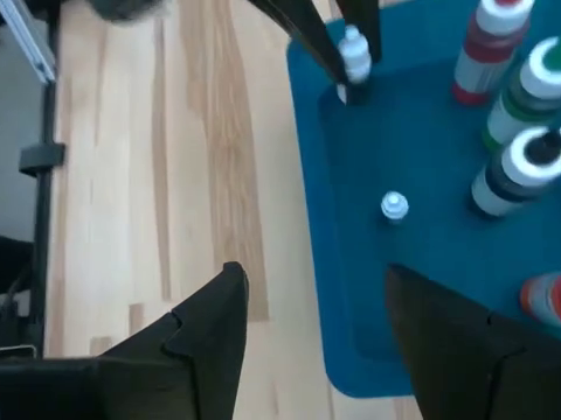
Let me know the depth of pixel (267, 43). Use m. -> 0.368 m
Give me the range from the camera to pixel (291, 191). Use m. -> 0.327 m
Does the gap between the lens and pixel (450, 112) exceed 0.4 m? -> no
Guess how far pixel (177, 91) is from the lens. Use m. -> 0.386 m
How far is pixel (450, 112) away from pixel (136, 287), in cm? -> 31.2 cm
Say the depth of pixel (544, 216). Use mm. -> 267 mm
